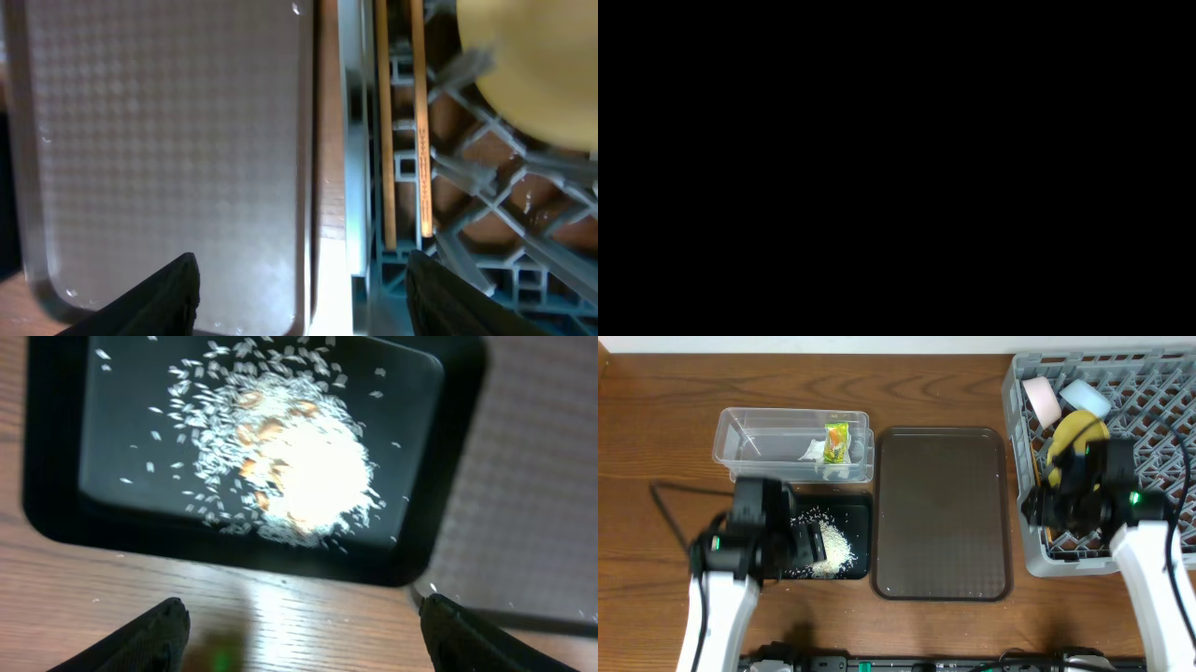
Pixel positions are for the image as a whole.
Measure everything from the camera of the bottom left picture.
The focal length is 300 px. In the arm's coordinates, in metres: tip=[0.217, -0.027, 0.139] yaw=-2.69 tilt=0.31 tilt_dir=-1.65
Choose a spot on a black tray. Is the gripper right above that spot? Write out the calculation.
Black tray: pixel (56, 448)
Going straight down, the gripper lands at: (270, 512)
Error right in the picture ≈ -0.137 m
Error up in the picture ≈ 0.049 m
Picture right, in the arm's axes = (cos(yaw), sin(yaw)) = (cos(-2.69), sin(-2.69)) = (-0.900, -0.436)
Picture up, in the arm's axes = (-sin(yaw), cos(yaw)) = (0.436, -0.900)
Move = error right × picture right + error up × picture up = -0.137 × (-0.900, -0.436) + 0.049 × (0.436, -0.900) = (0.145, 0.016) m
New position = tip + move = (0.217, -0.027) + (0.145, 0.016) = (0.362, -0.011) m
Distance to move = √(0.145² + 0.016²) = 0.146 m
Lined up (within 0.02 m)? 0.146 ≥ 0.02, so no
